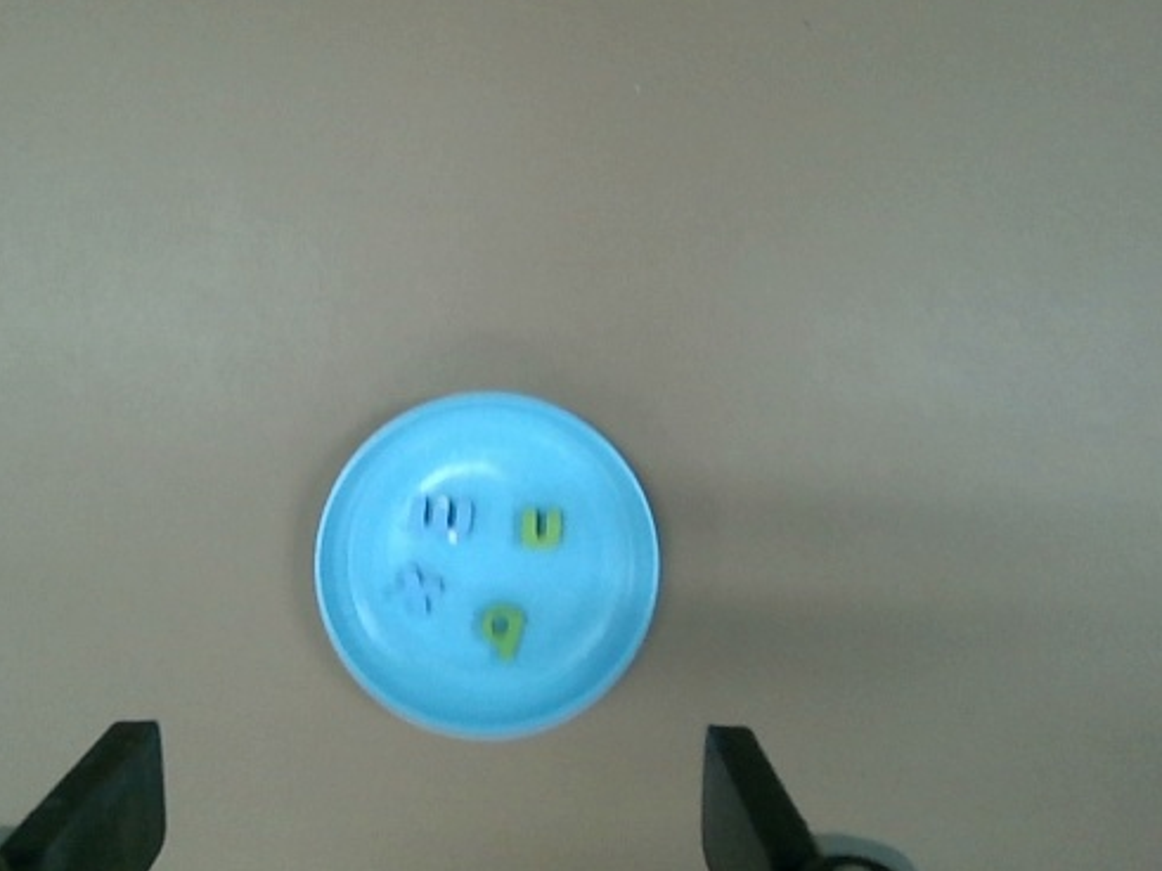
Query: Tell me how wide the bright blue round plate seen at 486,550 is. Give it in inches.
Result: 7.9
